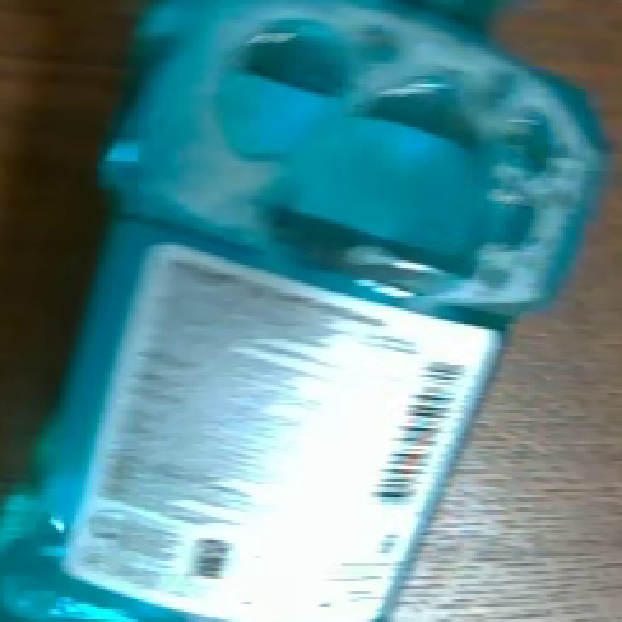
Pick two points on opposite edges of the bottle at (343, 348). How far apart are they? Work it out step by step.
Real size ≈ 6.5 cm
Opposite edges: (98, 278), (483, 389)
Size in pixels = √((483 - 98)² + (389 - 278)²) = 401 px
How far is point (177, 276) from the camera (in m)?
0.120
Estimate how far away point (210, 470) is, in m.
0.128
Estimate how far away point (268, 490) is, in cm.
13.0
